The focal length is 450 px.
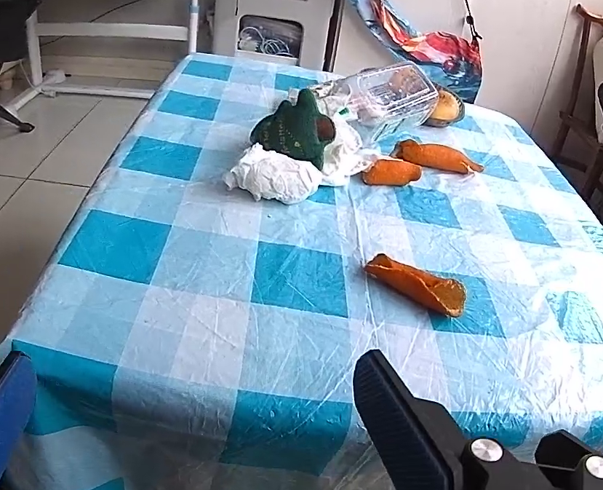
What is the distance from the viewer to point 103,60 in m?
1.48

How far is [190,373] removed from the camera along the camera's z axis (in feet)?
0.64

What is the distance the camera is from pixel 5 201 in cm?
89.1

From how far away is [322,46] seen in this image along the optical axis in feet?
4.29

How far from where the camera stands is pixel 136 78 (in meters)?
1.52

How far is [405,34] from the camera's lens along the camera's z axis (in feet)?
4.06

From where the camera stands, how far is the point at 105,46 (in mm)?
1442

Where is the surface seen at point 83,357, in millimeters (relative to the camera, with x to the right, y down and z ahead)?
(-98, 53, 185)

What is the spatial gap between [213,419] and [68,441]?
0.09 m

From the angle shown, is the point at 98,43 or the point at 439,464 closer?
the point at 439,464

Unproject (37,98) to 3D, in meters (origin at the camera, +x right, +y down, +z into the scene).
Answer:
(-0.917, -0.532, 1.334)

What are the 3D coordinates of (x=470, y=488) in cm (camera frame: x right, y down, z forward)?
(3.5, 4.5, 7.2)

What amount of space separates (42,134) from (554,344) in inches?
53.38

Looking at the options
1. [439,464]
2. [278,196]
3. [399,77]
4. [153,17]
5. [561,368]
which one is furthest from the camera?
[153,17]

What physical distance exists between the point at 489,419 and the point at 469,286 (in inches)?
4.12

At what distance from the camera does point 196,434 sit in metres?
0.19

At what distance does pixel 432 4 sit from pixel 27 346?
1.41 m

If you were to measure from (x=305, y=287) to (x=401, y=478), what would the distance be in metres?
0.17

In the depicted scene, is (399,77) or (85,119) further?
(85,119)

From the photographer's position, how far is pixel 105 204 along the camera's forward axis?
0.28m

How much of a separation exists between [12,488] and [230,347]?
7.01 inches

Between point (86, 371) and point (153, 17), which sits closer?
point (86, 371)

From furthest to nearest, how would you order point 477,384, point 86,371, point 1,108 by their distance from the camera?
point 1,108, point 477,384, point 86,371
